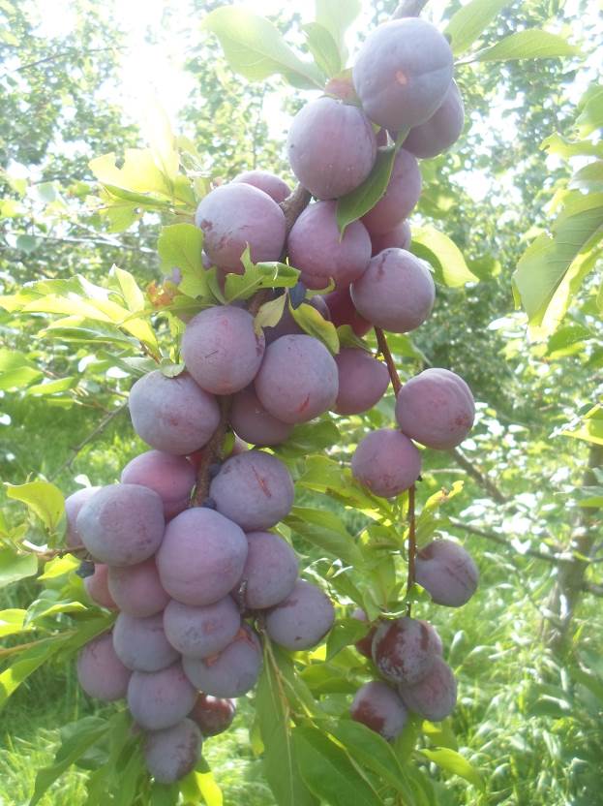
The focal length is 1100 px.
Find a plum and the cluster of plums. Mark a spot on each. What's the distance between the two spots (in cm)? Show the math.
Plum: pixel (403, 73), depth: about 44.4 cm
Cluster of plums: pixel (263, 397), depth: about 47.8 cm
Difference in the image plane: about 14.3 cm
Depth difference = 47.8 - 44.4 = 3.4 cm
Distance = sqrt(difference in the image plane^2 + depth difference^2) = sqrt(14.3^2 + 3.4^2) = 14.7 cm
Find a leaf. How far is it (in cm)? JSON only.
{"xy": [258, 47], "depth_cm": 49.8}
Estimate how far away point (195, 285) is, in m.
0.475
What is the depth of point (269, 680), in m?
0.519
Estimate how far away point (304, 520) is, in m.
0.538
